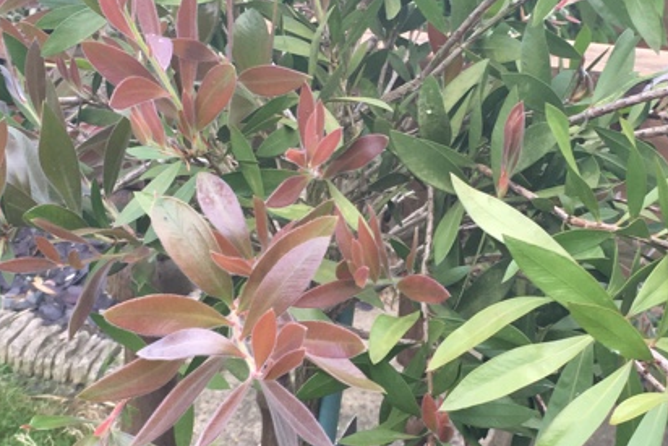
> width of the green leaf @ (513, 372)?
Around 0.02 m
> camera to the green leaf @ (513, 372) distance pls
Around 0.56 m
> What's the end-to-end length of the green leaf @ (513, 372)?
Around 0.07 m
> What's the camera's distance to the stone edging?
Around 2.04 m
